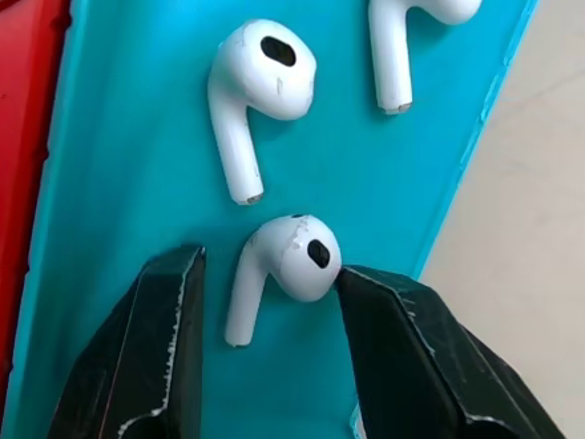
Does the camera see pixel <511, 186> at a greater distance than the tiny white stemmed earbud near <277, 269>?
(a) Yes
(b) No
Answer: a
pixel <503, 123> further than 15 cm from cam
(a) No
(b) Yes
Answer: a
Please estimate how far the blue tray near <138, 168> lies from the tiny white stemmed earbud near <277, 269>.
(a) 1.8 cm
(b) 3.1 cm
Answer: b
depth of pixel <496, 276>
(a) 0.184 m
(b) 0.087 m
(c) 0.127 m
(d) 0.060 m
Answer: c
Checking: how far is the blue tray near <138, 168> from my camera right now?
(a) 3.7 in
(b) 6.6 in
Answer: a
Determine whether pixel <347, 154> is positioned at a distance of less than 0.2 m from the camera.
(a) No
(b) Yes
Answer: b
